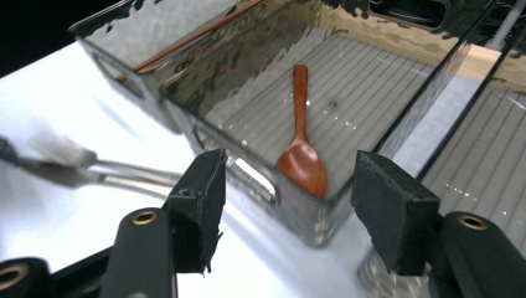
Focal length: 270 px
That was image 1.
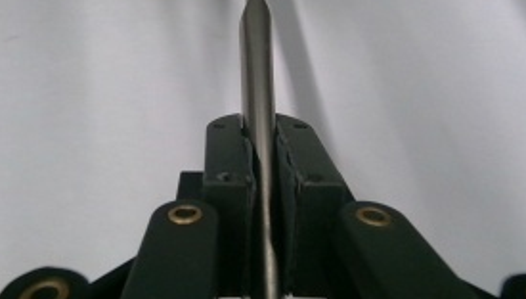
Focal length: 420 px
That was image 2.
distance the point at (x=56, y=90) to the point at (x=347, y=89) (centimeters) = 11.2
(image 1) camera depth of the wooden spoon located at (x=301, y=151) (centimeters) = 22.8
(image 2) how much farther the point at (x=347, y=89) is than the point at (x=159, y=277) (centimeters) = 10.0
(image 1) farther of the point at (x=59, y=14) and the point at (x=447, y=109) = point at (x=59, y=14)
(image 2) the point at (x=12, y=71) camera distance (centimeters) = 15.6
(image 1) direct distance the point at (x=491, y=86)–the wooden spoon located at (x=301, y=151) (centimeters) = 20.5
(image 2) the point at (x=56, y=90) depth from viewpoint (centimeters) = 15.4
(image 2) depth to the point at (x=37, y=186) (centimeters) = 14.3
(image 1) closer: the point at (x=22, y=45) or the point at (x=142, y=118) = point at (x=142, y=118)
